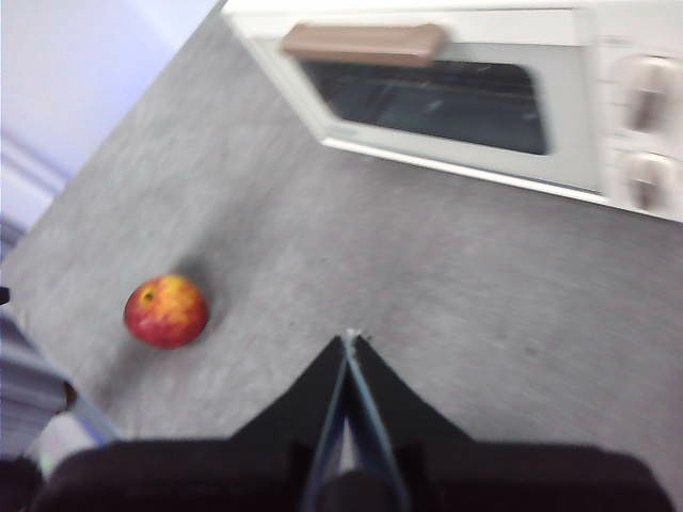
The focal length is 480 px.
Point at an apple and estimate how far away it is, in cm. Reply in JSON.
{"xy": [165, 309], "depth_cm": 47.1}
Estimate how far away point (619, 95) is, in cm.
26.7
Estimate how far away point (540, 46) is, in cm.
26.9
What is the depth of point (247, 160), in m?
0.631
